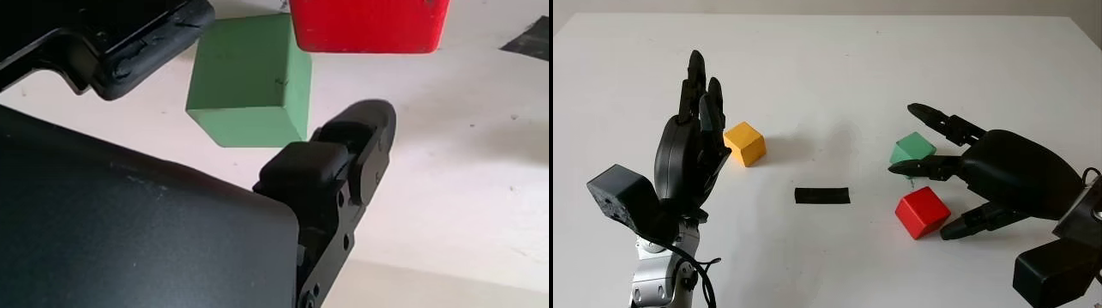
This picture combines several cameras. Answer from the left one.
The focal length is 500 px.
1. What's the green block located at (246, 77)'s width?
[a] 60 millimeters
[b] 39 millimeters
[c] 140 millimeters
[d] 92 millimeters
a
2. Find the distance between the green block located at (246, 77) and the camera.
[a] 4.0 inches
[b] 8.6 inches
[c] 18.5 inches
b
